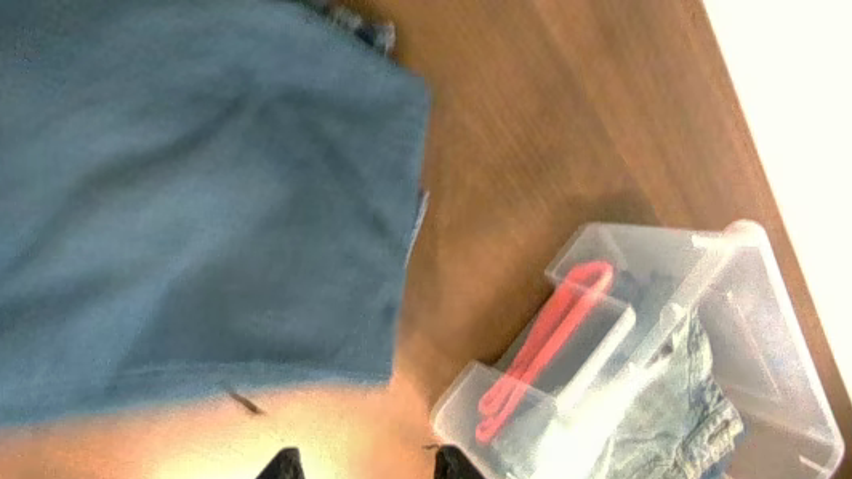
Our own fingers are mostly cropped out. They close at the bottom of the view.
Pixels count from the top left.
> In this picture, the container @ x=716, y=269 is left of the gripper or right? Tell me briefly.
Right for the container @ x=716, y=269.
> Need to align with the denim @ x=143, y=157: what's my horizontal and vertical correction? Tell me briefly.
That's 119 mm to the left and 16 mm up.
> How much farther forward along the approach axis is the denim @ x=143, y=157 than the fingertips? Tell me briefly.
Roughly 198 mm.
> Tell me how far into the scene the container @ x=716, y=269 sits, measured from the camera. Tell me briefly.
Close to 358 mm.
